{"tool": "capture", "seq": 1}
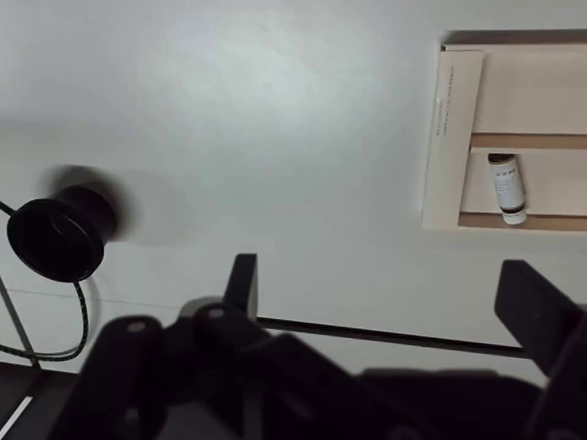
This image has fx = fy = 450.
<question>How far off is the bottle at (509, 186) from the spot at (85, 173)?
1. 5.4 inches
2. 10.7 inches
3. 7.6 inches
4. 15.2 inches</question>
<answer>4</answer>
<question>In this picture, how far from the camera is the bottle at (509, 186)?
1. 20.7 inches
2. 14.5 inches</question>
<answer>2</answer>
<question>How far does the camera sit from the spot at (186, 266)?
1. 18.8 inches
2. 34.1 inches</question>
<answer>1</answer>
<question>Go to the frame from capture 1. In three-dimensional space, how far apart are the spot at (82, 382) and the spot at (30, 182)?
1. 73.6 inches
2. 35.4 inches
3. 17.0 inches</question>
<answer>3</answer>
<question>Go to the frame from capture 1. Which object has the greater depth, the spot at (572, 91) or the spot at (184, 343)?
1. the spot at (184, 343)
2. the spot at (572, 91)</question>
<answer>2</answer>
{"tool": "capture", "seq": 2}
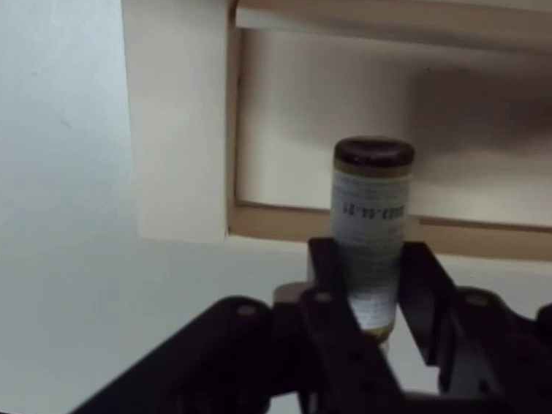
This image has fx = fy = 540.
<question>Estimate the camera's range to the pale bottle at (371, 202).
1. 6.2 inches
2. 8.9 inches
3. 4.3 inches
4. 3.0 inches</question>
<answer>1</answer>
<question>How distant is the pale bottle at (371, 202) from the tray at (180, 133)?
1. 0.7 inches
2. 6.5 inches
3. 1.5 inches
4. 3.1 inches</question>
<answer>4</answer>
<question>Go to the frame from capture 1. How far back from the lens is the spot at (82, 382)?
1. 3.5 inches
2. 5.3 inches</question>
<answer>1</answer>
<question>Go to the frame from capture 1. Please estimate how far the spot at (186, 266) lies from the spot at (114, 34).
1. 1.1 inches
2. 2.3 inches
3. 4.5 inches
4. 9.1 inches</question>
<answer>4</answer>
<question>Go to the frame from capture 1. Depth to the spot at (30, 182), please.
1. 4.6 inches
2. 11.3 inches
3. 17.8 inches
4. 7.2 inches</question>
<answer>3</answer>
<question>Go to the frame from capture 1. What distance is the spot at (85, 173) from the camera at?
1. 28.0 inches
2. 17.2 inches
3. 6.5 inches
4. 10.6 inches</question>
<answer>2</answer>
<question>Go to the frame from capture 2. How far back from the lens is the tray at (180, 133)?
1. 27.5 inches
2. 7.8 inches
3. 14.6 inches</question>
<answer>2</answer>
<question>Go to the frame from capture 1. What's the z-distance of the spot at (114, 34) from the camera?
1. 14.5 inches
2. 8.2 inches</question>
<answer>1</answer>
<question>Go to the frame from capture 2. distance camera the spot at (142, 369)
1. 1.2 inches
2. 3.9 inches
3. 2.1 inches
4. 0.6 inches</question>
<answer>2</answer>
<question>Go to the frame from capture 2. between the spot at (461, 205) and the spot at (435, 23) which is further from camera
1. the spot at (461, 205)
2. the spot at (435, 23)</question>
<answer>1</answer>
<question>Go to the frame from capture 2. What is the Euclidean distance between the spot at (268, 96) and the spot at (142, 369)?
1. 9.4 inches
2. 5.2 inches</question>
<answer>2</answer>
